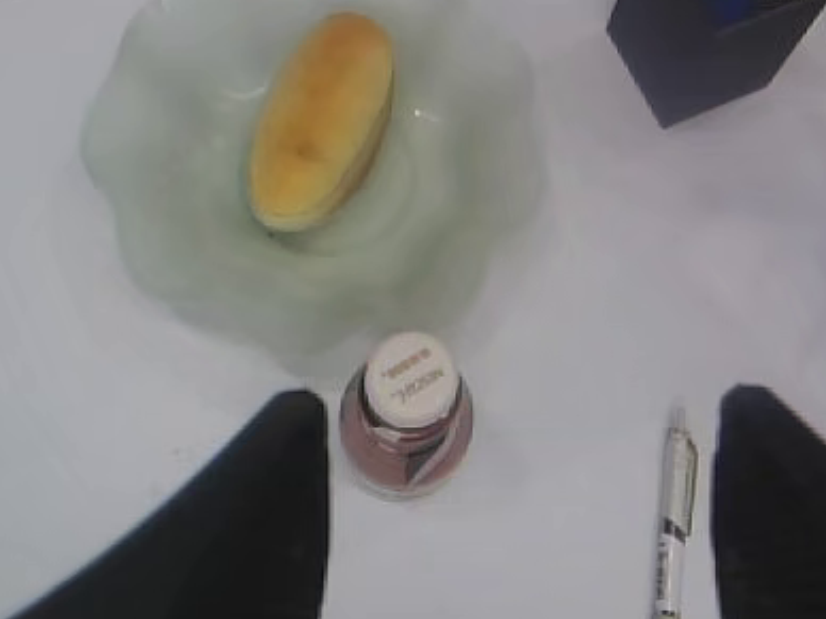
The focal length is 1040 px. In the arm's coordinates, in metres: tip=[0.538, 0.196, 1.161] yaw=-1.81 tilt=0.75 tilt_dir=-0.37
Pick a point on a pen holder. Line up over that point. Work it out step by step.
Pen holder: at (688, 1)
Spot straight below the gripper: (411, 566)
Gap right in the image ≈ 0.117 m
Gap up in the image ≈ 0.249 m
Image right, in the arm's axes = (cos(yaw), sin(yaw)) = (cos(-1.81), sin(-1.81)) = (-0.237, -0.972)
Image up, in the arm's axes = (-sin(yaw), cos(yaw)) = (0.972, -0.237)
Move = gap right · image right + gap up · image up = 0.117 · (-0.237, -0.972) + 0.249 · (0.972, -0.237) = (0.214, -0.173) m
Target = tip + move = (0.538, 0.196) + (0.214, -0.173) = (0.752, 0.023) m
Distance to move = √(0.214² + (-0.173)²) = 0.275 m
Lined up to begin with (within 0.02 m)? 0.275 ≥ 0.02, so no
